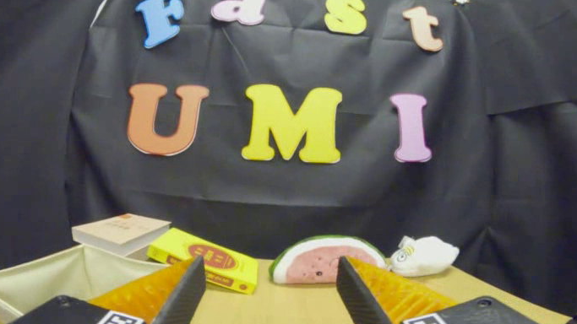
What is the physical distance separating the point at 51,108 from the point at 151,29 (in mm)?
603

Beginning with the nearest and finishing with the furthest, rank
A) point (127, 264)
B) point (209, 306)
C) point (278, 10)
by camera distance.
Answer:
point (127, 264)
point (209, 306)
point (278, 10)

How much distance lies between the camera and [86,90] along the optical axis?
882mm

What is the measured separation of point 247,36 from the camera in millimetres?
978

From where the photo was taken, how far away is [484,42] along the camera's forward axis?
0.914 metres

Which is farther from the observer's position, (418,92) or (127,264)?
(418,92)

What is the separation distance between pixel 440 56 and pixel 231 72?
3.014ft

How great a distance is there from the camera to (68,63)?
79.2 cm

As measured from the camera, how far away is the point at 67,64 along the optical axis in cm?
78.9

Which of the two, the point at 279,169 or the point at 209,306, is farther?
the point at 279,169

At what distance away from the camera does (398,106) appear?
0.990 metres

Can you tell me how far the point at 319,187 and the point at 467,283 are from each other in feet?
2.094

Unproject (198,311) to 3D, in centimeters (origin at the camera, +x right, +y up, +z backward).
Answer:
(-17.5, -35.2, -44.5)

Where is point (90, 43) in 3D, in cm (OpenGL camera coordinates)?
(-90.8, 59.4, -87.4)

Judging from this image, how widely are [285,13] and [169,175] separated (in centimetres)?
89.8

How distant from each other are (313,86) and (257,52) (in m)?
0.272

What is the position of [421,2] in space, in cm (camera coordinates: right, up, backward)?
(67.9, 89.0, -100.9)

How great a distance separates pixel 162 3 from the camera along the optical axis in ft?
3.162

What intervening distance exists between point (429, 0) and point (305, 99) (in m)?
0.945

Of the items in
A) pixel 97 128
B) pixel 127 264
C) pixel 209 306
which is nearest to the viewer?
pixel 127 264

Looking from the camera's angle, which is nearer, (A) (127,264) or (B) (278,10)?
(A) (127,264)

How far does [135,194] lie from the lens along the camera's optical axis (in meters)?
0.925

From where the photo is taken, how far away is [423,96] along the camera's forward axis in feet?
3.253
